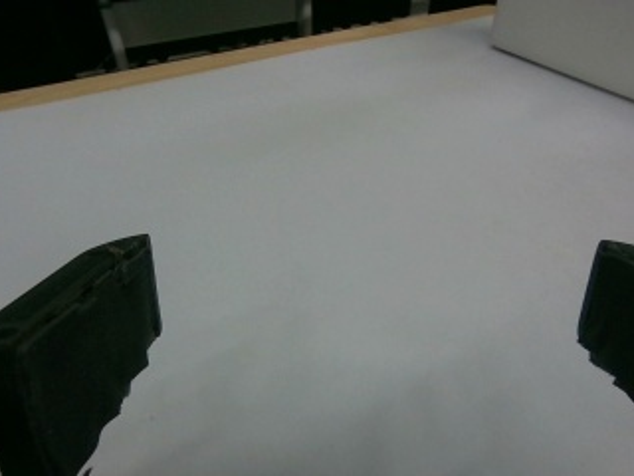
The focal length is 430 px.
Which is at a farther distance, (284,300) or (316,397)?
(284,300)

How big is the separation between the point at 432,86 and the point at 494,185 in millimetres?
158

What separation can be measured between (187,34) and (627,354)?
73.03 inches

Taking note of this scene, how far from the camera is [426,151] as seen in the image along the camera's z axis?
303 millimetres

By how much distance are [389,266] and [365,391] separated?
0.232 ft

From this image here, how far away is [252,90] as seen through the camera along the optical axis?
1.253ft

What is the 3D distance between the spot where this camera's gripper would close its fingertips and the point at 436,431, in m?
0.088

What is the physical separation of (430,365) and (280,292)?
0.076m

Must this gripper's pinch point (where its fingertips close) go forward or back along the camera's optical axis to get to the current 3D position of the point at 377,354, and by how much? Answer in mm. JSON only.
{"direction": "forward", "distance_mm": 70}

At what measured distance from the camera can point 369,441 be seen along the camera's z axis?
154 millimetres

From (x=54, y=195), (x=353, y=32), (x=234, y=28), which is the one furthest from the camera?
(x=234, y=28)

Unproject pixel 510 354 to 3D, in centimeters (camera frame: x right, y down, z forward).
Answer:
(8.3, 4.9, 18.0)

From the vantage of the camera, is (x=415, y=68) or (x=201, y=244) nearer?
(x=201, y=244)

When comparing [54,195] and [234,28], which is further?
[234,28]

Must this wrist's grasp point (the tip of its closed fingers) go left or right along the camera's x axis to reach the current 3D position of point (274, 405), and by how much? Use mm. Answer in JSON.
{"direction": "left", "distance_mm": 29}

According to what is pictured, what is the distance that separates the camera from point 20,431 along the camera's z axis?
0.194 ft

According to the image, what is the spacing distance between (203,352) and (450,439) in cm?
10.3

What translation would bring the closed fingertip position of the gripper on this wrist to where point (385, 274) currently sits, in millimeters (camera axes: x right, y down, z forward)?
(21, 16, 104)

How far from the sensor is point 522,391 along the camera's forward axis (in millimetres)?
168

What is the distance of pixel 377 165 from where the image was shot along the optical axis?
0.951ft

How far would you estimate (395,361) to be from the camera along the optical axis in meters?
0.178

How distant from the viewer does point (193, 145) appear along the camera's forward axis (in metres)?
0.309

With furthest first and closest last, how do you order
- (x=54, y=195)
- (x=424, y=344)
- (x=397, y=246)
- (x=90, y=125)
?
(x=90, y=125) > (x=54, y=195) > (x=397, y=246) > (x=424, y=344)

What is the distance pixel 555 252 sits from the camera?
0.742 ft

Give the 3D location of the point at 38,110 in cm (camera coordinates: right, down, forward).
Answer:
(-22.4, -10.3, 35.2)

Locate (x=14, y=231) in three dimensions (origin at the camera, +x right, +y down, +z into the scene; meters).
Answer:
(-0.166, -0.004, 0.240)

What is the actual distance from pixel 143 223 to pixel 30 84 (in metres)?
1.713
